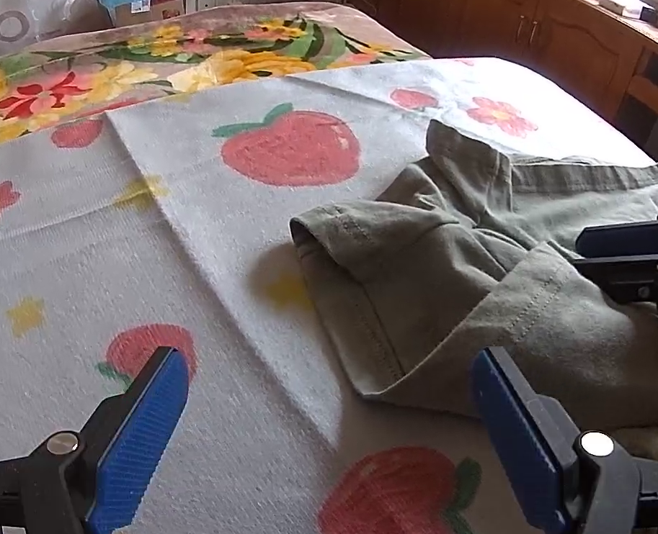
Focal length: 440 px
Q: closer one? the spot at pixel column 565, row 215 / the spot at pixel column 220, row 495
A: The spot at pixel column 220, row 495
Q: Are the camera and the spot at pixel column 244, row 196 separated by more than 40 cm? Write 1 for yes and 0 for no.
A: 0
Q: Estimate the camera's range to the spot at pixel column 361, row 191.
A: 21.0 cm
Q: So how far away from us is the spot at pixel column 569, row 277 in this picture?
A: 14.5 cm
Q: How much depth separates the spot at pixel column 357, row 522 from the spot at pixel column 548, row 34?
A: 99.1 cm
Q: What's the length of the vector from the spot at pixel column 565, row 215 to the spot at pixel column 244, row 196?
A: 16.2 cm
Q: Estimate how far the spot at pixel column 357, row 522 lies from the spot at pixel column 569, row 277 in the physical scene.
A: 10.9 cm
